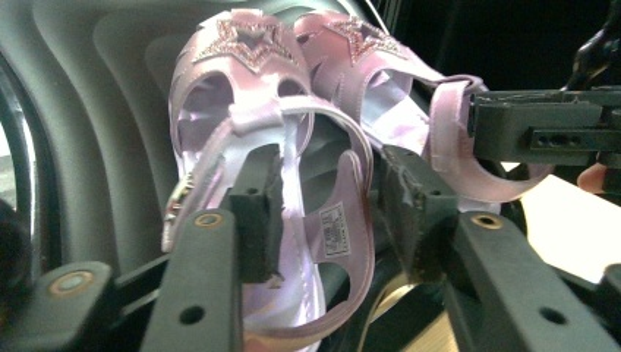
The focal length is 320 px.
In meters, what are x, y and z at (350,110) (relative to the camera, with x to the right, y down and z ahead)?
(0.022, -0.036, 0.175)

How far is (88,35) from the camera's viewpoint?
175 millimetres

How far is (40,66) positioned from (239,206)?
5.99 inches

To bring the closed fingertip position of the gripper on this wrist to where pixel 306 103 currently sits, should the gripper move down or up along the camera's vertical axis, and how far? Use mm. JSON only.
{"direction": "up", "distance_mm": 26}

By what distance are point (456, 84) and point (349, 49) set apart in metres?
0.062

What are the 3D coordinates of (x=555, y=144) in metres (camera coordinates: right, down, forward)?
(0.106, -0.014, 0.136)

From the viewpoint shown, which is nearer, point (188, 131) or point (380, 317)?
point (188, 131)

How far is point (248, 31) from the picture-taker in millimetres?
137

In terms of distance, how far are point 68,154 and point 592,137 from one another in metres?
0.225

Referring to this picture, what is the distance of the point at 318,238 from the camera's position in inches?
4.78

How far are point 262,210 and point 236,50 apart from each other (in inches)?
3.14

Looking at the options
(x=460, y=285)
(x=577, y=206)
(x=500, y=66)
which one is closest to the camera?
(x=460, y=285)

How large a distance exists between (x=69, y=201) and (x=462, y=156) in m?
0.180

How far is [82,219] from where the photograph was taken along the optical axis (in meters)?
0.131

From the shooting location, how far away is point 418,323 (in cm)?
24.5

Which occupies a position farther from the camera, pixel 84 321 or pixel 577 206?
pixel 577 206

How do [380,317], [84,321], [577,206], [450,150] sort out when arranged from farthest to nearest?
[577,206], [380,317], [450,150], [84,321]

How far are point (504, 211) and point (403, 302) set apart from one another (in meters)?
0.106

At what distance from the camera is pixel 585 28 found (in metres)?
0.885

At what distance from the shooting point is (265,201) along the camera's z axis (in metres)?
0.079

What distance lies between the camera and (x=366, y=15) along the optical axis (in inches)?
11.24

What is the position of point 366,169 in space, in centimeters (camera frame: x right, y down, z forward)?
(1.9, -0.2, 10.8)

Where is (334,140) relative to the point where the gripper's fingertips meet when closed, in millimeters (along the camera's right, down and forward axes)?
(5, -24, 85)

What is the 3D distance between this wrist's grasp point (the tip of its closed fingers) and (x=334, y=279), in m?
0.055

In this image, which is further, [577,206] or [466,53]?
[466,53]

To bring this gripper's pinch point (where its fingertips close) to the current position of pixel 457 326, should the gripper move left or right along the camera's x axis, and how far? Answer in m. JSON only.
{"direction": "right", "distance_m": 0.022}

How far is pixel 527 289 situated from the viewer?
0.053 meters
